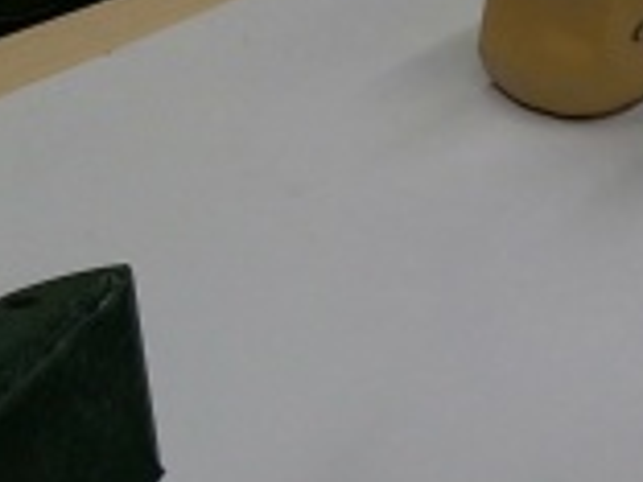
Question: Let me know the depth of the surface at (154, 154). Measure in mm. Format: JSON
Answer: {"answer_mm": 340}

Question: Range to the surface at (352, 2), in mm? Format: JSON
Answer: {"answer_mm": 435}

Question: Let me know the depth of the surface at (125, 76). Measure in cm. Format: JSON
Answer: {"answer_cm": 39.3}

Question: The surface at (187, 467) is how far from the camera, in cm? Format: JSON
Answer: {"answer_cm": 22.0}

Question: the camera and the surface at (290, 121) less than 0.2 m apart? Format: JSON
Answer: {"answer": false}

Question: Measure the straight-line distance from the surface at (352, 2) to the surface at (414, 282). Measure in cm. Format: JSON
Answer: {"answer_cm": 21.2}

